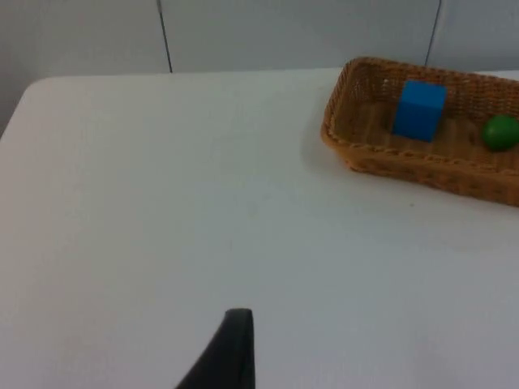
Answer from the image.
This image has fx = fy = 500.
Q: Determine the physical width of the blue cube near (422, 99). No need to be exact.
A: 5 cm.
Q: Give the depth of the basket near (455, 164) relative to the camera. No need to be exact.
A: 53 cm.
